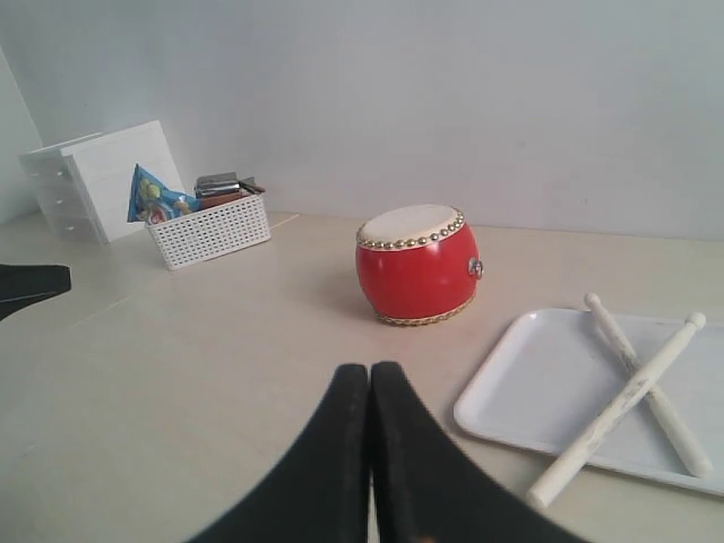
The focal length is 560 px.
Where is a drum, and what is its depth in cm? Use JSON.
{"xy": [416, 266], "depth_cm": 57.6}
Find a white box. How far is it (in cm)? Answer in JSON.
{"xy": [108, 177], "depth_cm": 132.1}
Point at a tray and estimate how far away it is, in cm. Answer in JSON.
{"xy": [533, 385], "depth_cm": 47.5}
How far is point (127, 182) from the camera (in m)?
1.352
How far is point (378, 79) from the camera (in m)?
0.868
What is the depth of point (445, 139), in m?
0.831
